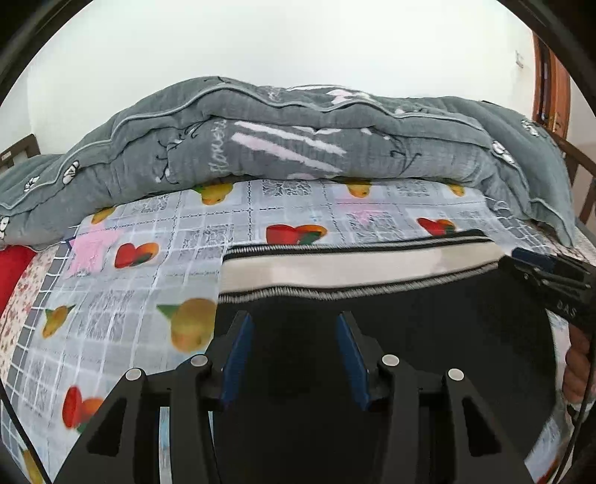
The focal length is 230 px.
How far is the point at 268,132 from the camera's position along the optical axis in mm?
313

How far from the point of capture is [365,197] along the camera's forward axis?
0.368 metres

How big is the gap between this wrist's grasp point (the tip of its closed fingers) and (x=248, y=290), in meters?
0.060

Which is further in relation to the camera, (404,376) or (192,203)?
(192,203)

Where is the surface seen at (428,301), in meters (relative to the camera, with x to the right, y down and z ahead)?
(0.111, 0.036, 0.165)

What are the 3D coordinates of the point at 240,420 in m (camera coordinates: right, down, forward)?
(-0.034, 0.102, 0.115)

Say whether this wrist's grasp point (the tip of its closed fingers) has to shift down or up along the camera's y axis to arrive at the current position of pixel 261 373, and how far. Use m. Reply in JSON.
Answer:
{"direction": "down", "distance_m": 0.041}

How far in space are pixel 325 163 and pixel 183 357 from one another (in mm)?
323

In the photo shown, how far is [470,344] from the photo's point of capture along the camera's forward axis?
0.134 m

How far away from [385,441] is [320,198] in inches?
13.66

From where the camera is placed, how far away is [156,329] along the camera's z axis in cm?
19.0

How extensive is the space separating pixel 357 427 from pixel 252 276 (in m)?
0.136

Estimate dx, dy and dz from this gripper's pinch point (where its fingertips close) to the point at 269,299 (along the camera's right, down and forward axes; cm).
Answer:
(-1.8, -0.4, 4.0)

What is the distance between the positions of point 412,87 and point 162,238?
0.769 metres

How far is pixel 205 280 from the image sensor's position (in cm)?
24.7

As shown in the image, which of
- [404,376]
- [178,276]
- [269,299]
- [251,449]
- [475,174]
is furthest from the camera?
[475,174]

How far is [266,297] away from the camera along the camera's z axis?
171 millimetres

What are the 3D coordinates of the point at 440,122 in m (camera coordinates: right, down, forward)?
(0.278, -0.258, 0.314)

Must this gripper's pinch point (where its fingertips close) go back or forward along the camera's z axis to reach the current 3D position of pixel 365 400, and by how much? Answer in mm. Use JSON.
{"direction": "back", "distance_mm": 66}

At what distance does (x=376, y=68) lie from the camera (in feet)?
1.500

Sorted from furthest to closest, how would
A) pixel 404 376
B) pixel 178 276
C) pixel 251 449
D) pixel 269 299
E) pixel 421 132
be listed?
pixel 421 132 > pixel 178 276 > pixel 269 299 > pixel 251 449 > pixel 404 376

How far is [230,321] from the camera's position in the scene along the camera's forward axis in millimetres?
167

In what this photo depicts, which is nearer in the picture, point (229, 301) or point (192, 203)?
point (229, 301)

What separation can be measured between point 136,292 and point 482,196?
26.23 inches

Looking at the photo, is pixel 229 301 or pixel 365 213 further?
pixel 365 213

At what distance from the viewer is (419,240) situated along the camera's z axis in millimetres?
200

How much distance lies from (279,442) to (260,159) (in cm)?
34.6
